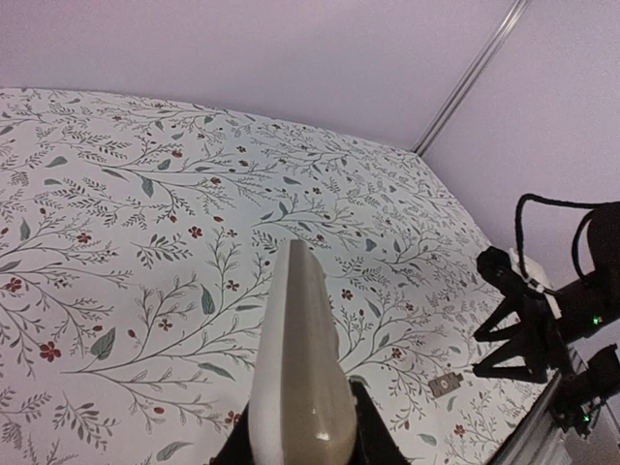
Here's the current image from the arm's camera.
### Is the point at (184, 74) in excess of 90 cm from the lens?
No.

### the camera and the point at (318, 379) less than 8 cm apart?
Yes.

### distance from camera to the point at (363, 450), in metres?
0.059 m.

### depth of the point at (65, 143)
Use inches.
14.0 in.

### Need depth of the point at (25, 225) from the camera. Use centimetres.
25.7 cm.

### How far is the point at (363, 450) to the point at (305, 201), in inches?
17.8 in.

